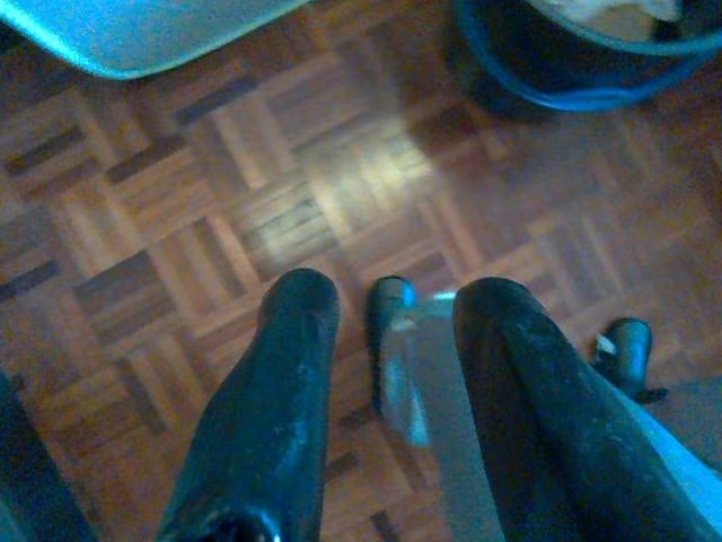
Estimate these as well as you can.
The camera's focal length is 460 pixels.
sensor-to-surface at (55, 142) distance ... 64.2 cm.
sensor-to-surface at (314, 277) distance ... 9.6 cm.
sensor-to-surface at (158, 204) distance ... 64.0 cm.
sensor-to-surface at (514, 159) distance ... 63.5 cm.
